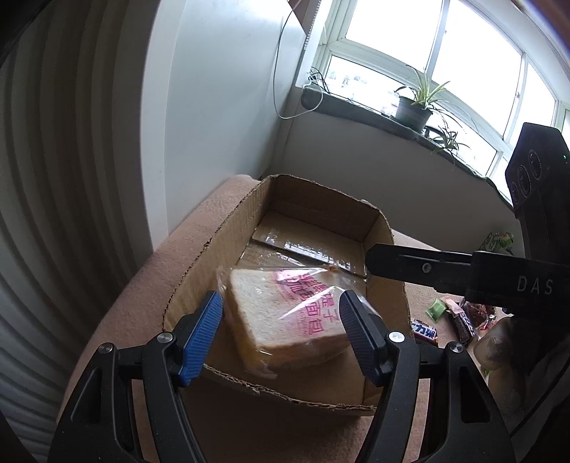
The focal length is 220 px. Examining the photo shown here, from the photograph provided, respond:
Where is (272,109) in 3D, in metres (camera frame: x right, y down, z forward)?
(-0.022, -0.336, 0.512)

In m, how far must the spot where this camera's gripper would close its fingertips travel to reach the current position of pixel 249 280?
0.05

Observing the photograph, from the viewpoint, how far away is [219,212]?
29.8cm

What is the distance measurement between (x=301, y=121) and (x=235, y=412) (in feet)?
2.53

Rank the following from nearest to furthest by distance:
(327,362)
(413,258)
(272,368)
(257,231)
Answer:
(413,258) → (272,368) → (327,362) → (257,231)

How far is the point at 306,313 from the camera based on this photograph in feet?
0.52

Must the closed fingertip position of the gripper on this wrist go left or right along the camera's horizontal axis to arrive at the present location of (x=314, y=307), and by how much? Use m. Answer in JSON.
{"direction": "right", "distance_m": 0.026}

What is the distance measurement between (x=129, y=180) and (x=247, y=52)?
0.26m

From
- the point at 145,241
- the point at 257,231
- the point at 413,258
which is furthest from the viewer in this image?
the point at 257,231

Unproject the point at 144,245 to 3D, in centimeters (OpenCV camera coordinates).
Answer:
(-14.8, 1.0, 20.5)

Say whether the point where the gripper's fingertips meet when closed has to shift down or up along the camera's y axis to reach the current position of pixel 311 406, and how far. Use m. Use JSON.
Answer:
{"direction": "down", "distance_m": 0.053}

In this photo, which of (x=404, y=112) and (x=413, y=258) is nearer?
(x=413, y=258)

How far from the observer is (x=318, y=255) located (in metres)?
0.27

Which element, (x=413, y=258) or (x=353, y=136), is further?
(x=353, y=136)

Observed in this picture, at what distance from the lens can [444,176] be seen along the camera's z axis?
644mm

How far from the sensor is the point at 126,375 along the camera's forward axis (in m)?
0.05

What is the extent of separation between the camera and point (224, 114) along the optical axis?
0.28 m

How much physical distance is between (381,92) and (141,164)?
152.5cm

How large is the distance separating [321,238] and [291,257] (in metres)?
0.07

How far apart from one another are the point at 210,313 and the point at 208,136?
0.821ft

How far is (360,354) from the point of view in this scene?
0.07 meters

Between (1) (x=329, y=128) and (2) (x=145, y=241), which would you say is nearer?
(2) (x=145, y=241)

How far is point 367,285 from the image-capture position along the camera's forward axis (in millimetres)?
245

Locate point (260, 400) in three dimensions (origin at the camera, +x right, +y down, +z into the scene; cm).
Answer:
(-1.5, 12.1, 13.0)

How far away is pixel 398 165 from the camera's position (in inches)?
26.59

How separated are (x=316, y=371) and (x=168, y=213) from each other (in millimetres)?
227

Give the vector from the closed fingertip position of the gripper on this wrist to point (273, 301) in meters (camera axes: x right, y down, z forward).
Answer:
(-0.005, 0.015, 0.031)
